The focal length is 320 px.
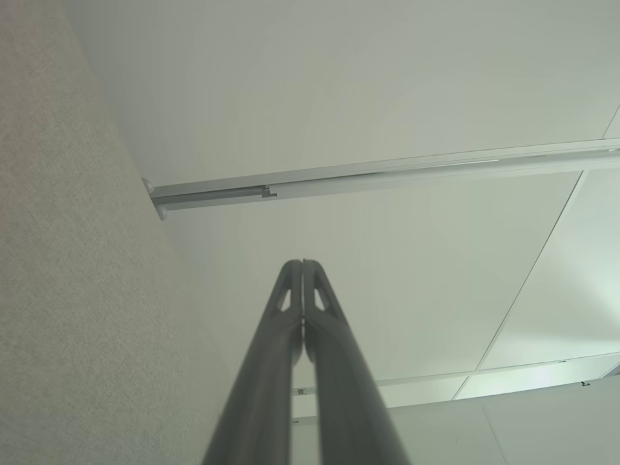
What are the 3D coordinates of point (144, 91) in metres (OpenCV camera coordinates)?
(-0.291, -0.249, 0.559)

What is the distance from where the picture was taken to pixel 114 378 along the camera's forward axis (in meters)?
0.248

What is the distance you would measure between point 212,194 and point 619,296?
50.14 inches

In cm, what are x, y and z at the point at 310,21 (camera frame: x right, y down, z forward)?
(0.1, -34.5, 52.5)

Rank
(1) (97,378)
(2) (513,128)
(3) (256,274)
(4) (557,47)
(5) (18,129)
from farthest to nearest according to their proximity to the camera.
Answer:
1. (3) (256,274)
2. (2) (513,128)
3. (4) (557,47)
4. (1) (97,378)
5. (5) (18,129)

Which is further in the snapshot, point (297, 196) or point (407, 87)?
point (297, 196)

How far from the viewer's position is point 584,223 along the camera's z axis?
0.773m

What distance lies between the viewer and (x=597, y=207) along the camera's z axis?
29.26 inches

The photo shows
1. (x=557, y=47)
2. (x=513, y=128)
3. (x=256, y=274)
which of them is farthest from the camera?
(x=256, y=274)

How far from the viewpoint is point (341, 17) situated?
526 millimetres

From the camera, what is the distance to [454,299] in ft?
3.200

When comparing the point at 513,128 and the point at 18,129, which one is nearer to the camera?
the point at 18,129

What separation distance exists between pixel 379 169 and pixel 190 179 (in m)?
0.412

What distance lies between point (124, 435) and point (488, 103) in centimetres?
77.5

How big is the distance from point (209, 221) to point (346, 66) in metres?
0.446

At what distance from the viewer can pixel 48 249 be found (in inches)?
7.90

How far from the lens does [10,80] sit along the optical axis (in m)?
0.191

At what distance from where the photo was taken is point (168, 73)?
0.546 m

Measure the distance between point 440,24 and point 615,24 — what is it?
12.51 inches

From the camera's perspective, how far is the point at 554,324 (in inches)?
40.65

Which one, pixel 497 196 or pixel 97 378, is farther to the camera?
pixel 497 196

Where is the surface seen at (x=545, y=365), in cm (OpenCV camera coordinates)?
(92.5, 52.1, 118.6)

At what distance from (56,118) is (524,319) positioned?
1229 mm
